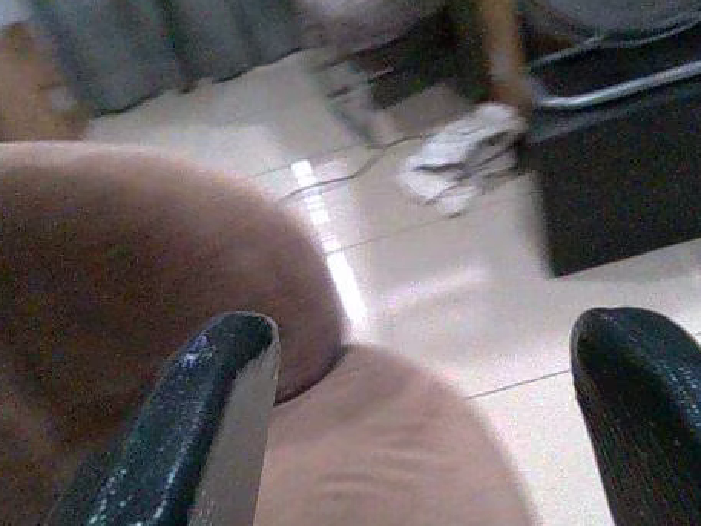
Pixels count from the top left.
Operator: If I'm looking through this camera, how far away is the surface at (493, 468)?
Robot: 53.2 centimetres
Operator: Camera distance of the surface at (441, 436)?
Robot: 56.0 centimetres
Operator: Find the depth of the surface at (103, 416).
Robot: 63.6 centimetres
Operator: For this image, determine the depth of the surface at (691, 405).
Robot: 6.6 centimetres
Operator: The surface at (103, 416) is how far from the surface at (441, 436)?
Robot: 33.7 centimetres
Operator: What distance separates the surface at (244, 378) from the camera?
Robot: 8.1 centimetres
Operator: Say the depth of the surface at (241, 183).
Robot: 61.5 centimetres
